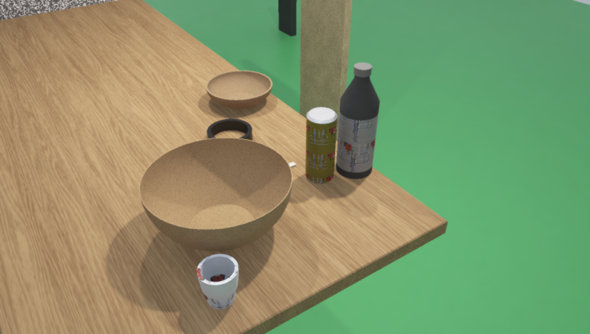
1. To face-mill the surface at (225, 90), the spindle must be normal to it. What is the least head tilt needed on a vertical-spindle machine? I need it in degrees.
33°.
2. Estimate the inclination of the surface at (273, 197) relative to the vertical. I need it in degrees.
40°.
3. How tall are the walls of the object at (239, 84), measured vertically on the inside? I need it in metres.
0.040 metres.
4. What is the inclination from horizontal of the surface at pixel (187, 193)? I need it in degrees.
44°.
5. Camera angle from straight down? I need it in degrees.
54°.
